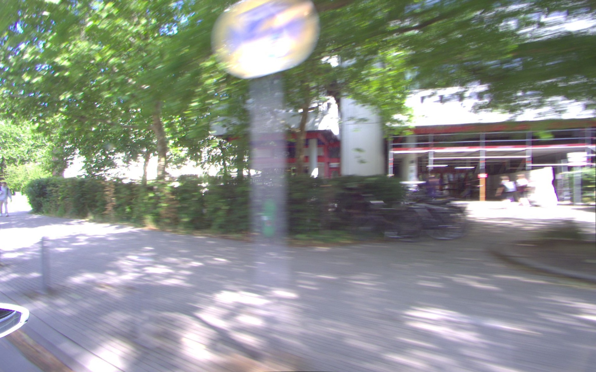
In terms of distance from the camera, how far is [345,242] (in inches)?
297

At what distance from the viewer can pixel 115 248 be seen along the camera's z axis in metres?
7.31

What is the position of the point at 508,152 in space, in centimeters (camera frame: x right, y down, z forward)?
(1441, -256, 2085)

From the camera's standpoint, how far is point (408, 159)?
2155 centimetres

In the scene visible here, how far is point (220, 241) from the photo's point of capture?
8014mm

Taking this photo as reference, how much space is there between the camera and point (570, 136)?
2214 cm

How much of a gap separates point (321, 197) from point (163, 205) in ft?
20.7

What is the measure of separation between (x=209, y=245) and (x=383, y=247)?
4.18 m

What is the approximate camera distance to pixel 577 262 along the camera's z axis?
16.1 feet

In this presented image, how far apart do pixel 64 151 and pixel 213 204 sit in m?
19.5

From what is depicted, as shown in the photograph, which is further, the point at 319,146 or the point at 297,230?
the point at 319,146

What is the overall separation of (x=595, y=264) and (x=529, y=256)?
0.93m

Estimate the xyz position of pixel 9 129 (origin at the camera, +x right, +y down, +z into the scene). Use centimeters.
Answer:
(-4909, -1018, 5174)

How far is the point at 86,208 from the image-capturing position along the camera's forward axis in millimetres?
16502

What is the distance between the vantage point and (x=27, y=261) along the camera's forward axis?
243 inches

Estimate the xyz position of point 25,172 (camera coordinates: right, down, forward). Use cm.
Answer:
(-4091, -282, 4568)

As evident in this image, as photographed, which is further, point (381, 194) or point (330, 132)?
point (330, 132)

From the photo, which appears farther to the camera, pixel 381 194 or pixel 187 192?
pixel 187 192

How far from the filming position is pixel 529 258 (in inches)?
212

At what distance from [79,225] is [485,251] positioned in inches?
526

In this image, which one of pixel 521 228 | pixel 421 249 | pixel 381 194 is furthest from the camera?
pixel 521 228

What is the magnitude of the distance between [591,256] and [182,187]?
36.3 feet

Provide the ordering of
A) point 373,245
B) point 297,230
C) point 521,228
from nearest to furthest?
point 373,245, point 297,230, point 521,228
